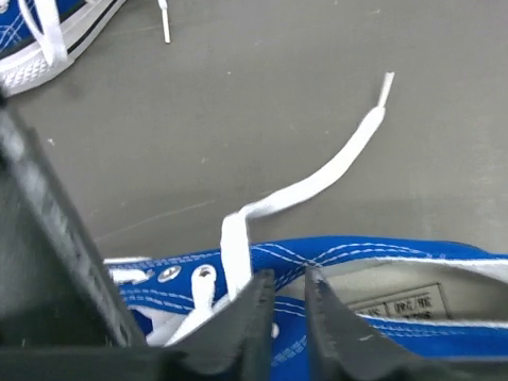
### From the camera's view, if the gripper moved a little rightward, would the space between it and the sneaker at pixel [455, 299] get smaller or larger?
smaller

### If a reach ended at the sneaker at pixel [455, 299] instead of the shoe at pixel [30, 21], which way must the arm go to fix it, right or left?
left

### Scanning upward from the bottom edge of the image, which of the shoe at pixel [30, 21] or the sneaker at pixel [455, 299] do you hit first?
the sneaker

